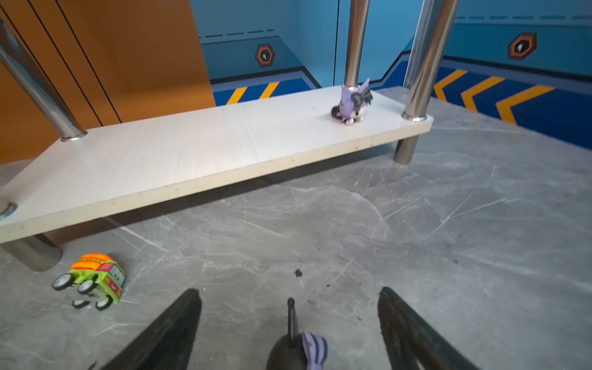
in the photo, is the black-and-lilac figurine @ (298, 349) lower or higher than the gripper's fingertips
Lower
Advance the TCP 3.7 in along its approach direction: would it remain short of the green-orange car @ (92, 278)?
No
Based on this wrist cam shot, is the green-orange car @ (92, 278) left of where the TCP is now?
Yes
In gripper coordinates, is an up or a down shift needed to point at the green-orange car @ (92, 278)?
down
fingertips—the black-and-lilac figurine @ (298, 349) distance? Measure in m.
0.037
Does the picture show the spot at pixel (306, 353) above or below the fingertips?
Below
